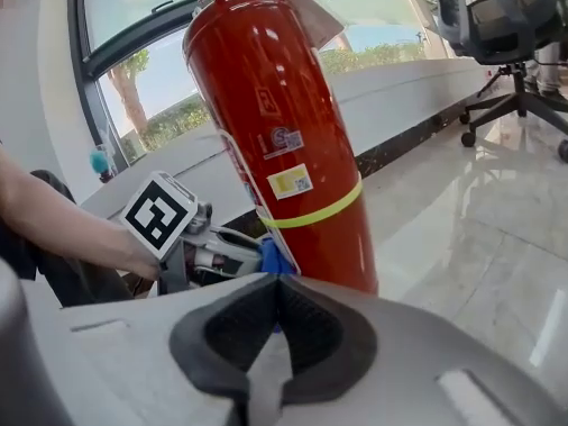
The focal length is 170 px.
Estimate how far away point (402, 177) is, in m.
0.496
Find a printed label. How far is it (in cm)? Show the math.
Pixel: (292, 182)
Opposite edges: (272, 189), (309, 175)
Apparent size = √((309 - 272)² + (189 - 175)²) = 40 px
Real size ≈ 3.3 cm
Depth = focal length × real size / apparent size = 170 × 3.3 / 40 = 14.0 cm
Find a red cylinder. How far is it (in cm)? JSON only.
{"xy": [252, 60], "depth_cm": 10.6}
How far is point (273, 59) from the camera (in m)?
0.107
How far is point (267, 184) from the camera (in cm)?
14.3
